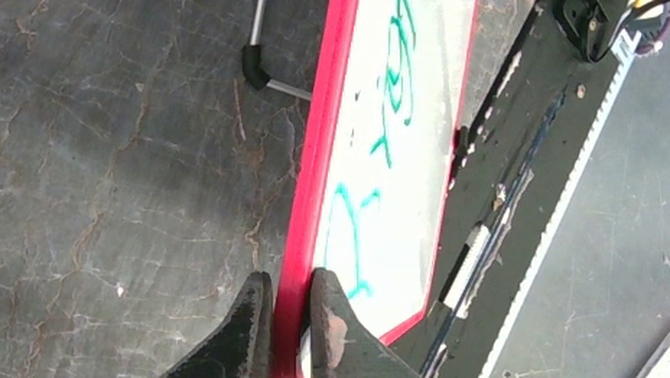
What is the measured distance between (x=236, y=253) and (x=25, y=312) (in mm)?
117

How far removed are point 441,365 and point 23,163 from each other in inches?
12.47

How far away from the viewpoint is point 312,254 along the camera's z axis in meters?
0.133

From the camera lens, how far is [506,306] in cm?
50.2

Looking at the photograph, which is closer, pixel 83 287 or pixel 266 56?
pixel 83 287

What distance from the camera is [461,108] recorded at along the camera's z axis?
46.8 cm

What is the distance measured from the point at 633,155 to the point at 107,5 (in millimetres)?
502

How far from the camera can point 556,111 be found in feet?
1.748

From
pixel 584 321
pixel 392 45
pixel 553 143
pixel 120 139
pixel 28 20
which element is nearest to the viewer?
pixel 392 45

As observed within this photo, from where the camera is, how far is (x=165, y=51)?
0.329 meters

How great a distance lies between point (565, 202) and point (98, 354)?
40.1cm

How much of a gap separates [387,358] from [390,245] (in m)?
0.131

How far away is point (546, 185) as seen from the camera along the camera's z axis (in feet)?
1.734

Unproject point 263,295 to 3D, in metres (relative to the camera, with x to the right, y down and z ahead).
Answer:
(-0.015, 0.022, 0.126)

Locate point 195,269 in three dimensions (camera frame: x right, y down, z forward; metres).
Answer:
(-0.078, 0.045, 0.344)

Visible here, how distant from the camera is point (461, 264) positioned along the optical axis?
0.475m

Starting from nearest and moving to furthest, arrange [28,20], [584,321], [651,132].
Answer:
[28,20]
[584,321]
[651,132]

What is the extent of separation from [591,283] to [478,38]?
25.5cm

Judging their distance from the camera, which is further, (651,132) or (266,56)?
(651,132)

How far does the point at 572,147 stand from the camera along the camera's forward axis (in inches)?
21.60

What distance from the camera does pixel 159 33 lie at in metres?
0.327

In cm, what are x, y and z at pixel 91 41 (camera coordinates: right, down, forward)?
(-12.2, -7.4, 30.6)

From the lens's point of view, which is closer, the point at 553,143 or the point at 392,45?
the point at 392,45
